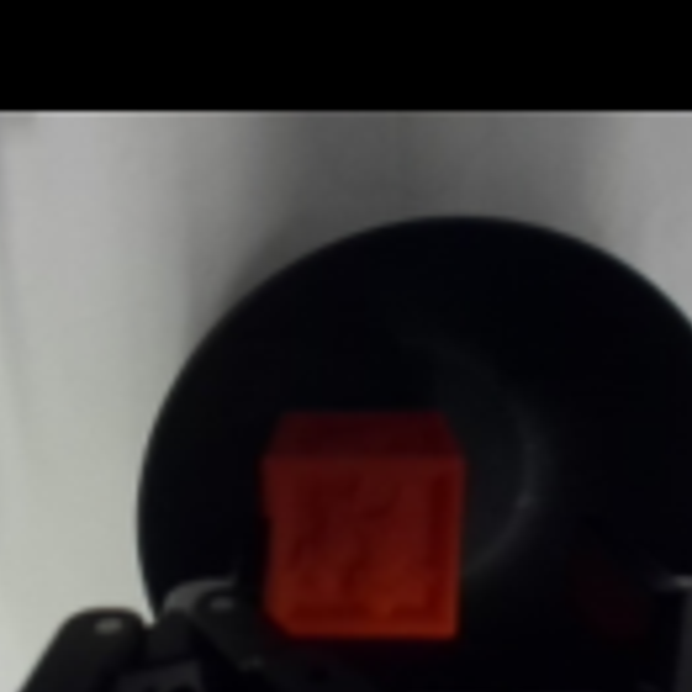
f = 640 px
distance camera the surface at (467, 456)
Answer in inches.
9.2 in.
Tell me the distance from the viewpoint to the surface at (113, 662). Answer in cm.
8.8 cm.
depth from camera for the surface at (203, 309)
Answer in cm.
22.9 cm.
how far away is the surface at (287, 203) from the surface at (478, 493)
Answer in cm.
12.4 cm.
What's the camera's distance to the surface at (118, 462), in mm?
229 mm.
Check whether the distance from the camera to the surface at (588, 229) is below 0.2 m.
Nope.
